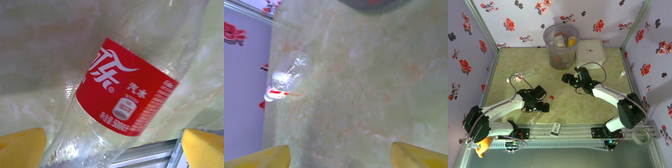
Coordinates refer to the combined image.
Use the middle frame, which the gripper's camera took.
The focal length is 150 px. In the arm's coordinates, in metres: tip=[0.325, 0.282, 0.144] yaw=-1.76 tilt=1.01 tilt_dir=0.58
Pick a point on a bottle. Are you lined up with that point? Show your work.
Bottle: at (286, 79)
Where the gripper would land if lowered straight down: (420, 136)
Gap right in the image ≈ -0.284 m
Gap up in the image ≈ 0.134 m
Image right, in the arm's axes = (cos(yaw), sin(yaw)) = (cos(-1.76), sin(-1.76)) = (-0.188, -0.982)
Image up, in the arm's axes = (-sin(yaw), cos(yaw)) = (0.982, -0.188)
Move = gap right × image right + gap up × image up = -0.284 × (-0.188, -0.982) + 0.134 × (0.982, -0.188) = (0.185, 0.254) m
Goal = tip + move = (0.325, 0.282) + (0.185, 0.254) = (0.510, 0.536) m
Length of the move = √(0.185² + 0.254²) = 0.314 m
Lined up (within 0.02 m)? 0.314 ≥ 0.02, so no
